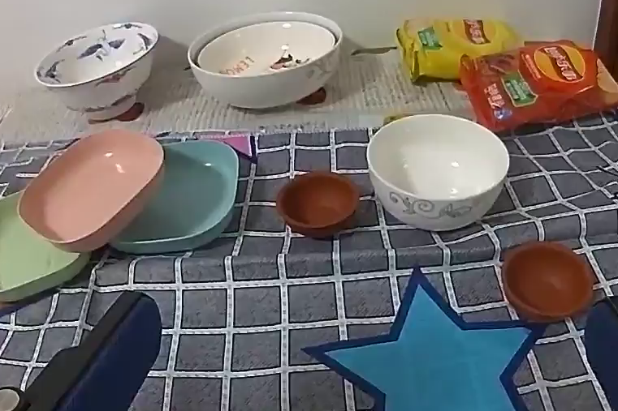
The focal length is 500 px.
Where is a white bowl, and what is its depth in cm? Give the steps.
Location: (438, 170)
Endpoints: (369, 172), (507, 172)
Apparent span = 507 − 369 = 138 px
True span ≈ 11.8 cm
Depth = focal length × true span ÷ apparent span = 500 × 11.8 ÷ 138 = 42.8 cm
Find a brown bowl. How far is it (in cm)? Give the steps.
Location: (316, 203)
Endpoints: (280, 192), (354, 214)
Apparent span = √((354 − 280)² + (214 − 192)²) = 77 px
True span ≈ 6.8 cm
Depth = focal length × true span ÷ apparent span = 500 × 6.8 ÷ 77 = 44.2 cm
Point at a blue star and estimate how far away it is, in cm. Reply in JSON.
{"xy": [438, 375], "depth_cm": 31.7}
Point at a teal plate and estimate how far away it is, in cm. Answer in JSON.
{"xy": [190, 207], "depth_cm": 45.4}
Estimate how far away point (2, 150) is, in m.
0.532
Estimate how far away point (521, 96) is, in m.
0.522
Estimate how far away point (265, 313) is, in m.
0.362
